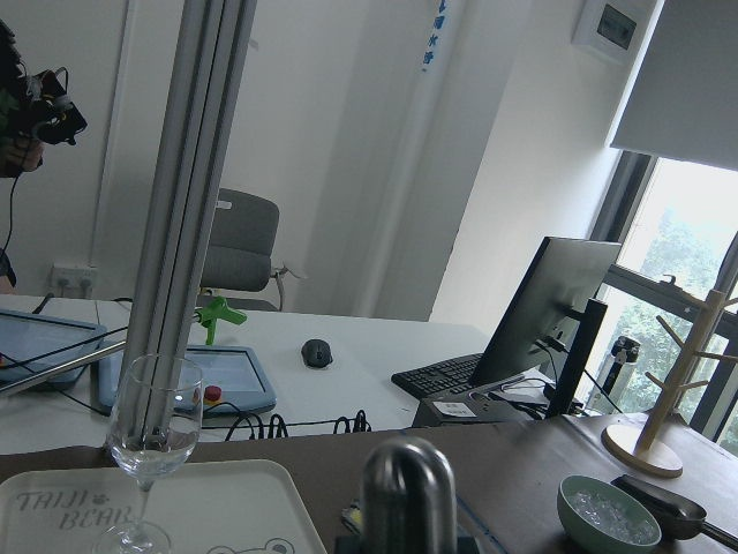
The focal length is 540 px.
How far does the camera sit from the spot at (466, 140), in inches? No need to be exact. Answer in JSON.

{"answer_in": 94}

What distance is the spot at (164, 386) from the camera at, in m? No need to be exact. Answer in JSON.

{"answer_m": 0.47}

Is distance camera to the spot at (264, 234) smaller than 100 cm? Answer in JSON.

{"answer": false}

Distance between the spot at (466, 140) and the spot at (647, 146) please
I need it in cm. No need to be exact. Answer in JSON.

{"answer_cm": 86}

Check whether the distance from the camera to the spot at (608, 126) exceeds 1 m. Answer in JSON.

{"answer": true}

